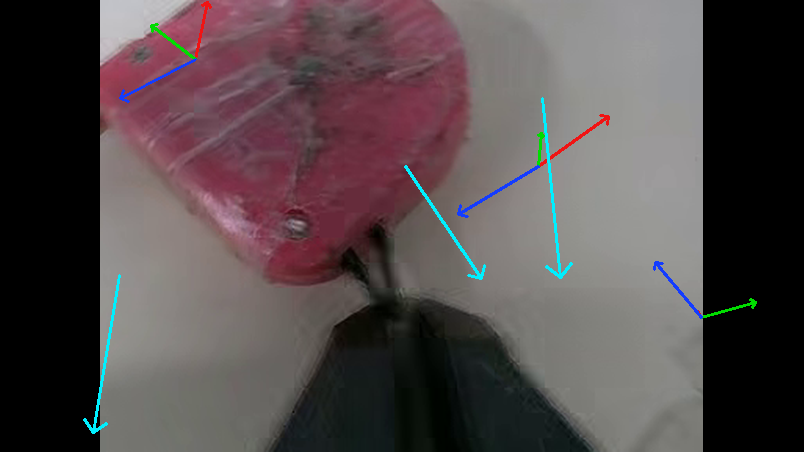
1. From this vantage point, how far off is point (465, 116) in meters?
0.101
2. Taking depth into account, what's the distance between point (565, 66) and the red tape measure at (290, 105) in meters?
0.054
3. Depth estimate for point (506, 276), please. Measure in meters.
0.102
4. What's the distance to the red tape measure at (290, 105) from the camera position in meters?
0.096
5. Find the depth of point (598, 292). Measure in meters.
0.101
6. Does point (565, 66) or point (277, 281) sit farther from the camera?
point (565, 66)
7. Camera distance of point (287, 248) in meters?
0.088
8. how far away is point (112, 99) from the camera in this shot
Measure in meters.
0.097
